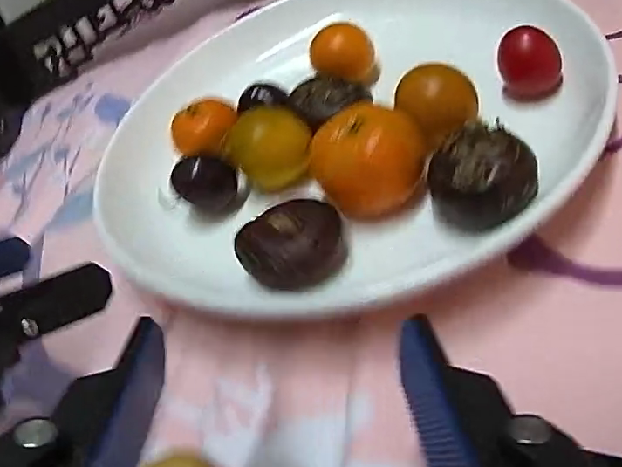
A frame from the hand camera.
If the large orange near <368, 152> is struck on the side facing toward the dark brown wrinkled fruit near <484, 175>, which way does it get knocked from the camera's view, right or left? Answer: left
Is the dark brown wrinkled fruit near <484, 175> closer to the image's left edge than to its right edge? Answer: no
